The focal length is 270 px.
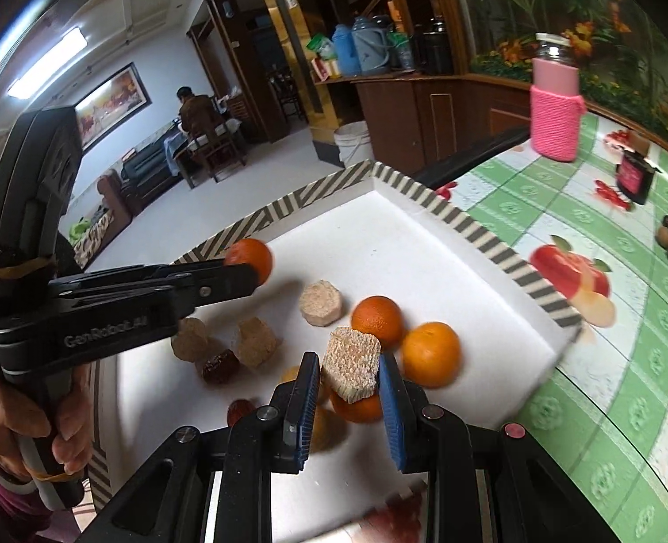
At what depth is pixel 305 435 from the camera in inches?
2.89

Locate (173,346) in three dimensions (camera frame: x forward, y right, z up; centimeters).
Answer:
(16.0, -11.1, -4.9)

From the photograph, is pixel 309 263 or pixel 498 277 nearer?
pixel 498 277

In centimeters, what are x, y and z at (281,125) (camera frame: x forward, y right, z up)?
(332.9, -73.4, 202.5)

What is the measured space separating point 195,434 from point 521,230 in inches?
10.35

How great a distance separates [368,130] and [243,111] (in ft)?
8.47

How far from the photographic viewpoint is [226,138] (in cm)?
270.4

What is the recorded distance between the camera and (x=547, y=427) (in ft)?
0.32

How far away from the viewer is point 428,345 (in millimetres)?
123

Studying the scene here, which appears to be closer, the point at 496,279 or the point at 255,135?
the point at 496,279

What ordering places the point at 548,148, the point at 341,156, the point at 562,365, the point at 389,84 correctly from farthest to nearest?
the point at 341,156, the point at 389,84, the point at 548,148, the point at 562,365

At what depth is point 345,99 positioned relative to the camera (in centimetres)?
168.8

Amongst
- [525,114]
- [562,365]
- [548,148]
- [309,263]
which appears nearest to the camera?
[562,365]

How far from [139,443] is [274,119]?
3.85 m

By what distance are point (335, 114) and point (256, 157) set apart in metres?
1.61

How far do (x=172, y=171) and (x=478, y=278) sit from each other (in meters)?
3.84

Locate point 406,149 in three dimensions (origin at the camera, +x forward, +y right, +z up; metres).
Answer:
(1.377, 0.396, 0.684)

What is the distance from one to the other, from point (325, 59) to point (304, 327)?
1.84 metres

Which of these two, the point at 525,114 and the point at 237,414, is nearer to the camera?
the point at 237,414

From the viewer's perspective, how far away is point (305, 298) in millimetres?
171

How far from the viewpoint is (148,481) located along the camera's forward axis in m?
0.04

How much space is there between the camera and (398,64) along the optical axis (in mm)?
1135

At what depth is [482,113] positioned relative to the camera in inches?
39.16
